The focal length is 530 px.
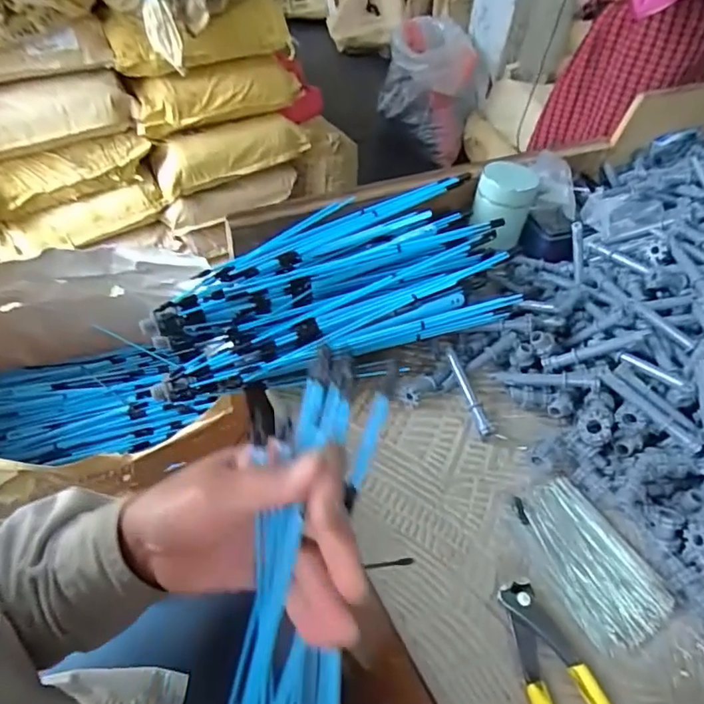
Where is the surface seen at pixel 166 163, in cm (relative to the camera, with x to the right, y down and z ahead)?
(-46.4, -47.1, 132.9)

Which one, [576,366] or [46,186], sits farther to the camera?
[46,186]

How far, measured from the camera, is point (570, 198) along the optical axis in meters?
0.637

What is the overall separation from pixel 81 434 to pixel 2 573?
0.392 meters

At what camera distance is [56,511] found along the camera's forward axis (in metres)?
0.327

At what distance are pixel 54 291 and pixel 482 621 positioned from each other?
666 millimetres

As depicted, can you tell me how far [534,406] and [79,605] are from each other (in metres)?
0.400

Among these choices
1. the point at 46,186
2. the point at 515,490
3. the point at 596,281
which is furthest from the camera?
the point at 46,186

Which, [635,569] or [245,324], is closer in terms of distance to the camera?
[635,569]

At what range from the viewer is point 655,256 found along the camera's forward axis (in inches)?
20.56

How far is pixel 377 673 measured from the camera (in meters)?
0.891

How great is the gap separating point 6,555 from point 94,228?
119.9 centimetres

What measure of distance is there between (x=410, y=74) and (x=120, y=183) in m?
1.392

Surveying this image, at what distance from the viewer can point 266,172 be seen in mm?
1502

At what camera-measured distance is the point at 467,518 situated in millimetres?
432

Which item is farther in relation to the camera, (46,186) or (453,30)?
(453,30)

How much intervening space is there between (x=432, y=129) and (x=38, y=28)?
1.508 meters

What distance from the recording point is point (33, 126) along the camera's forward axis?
3.765 feet

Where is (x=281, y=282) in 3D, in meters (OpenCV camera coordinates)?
(-0.066, -0.066, 0.503)

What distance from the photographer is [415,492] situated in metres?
0.444

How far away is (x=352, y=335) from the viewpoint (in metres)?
0.524

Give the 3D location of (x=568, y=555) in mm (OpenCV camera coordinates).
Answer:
(169, 159, 416)

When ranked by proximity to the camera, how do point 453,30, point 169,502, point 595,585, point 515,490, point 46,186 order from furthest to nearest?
1. point 453,30
2. point 46,186
3. point 515,490
4. point 595,585
5. point 169,502
